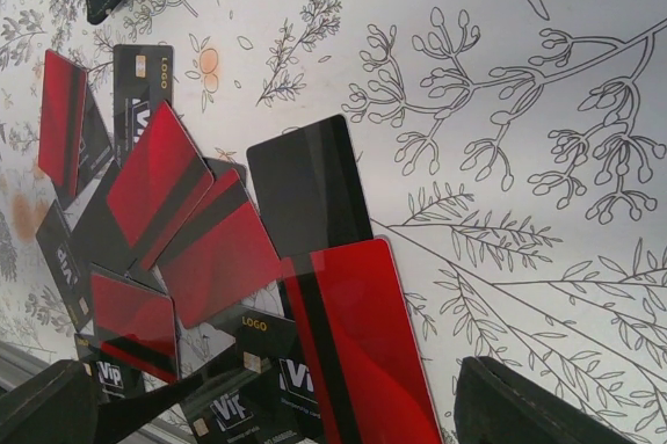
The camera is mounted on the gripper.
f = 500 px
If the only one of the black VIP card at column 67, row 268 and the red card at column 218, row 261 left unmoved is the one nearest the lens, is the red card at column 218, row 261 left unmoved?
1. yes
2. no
1. yes
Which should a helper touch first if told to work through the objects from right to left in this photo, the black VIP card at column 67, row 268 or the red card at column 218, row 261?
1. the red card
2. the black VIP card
1. the red card
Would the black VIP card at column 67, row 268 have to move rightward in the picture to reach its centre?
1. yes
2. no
1. yes
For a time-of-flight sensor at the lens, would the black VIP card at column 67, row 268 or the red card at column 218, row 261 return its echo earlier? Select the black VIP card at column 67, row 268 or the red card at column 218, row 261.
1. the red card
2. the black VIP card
1. the red card
